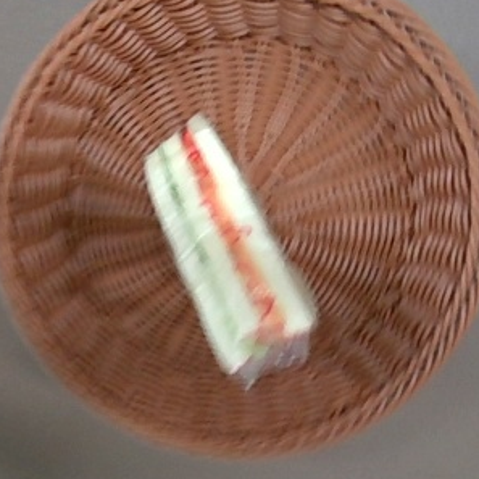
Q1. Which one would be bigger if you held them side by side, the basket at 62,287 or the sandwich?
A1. the basket

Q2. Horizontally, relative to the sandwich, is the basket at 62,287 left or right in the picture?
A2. left

